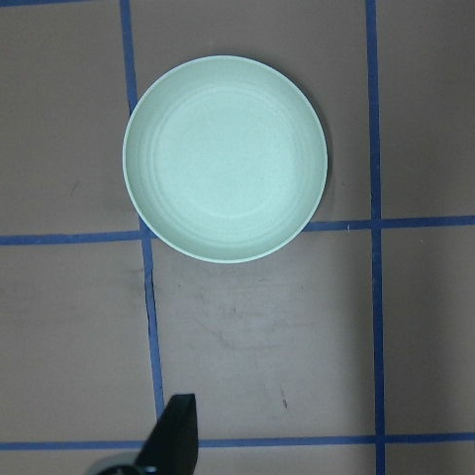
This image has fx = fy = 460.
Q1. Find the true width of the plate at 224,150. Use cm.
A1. 19.8 centimetres

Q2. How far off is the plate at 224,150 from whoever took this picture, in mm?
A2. 462 millimetres

